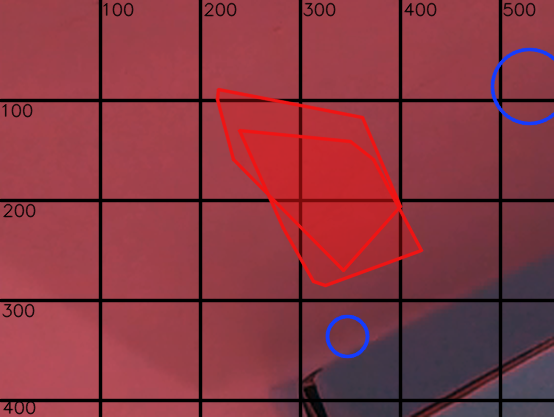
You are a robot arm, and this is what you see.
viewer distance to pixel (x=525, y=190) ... 0.24 metres
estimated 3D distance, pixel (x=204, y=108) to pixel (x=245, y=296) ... 0.06 metres
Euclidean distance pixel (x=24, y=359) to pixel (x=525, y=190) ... 0.16 metres
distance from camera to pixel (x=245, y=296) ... 0.23 metres
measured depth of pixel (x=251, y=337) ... 0.23 metres
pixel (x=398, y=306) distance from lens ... 0.24 metres
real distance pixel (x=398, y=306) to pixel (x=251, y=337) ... 0.05 metres
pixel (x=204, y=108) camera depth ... 0.23 metres
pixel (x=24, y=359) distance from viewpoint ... 0.23 metres
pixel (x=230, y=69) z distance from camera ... 0.24 metres
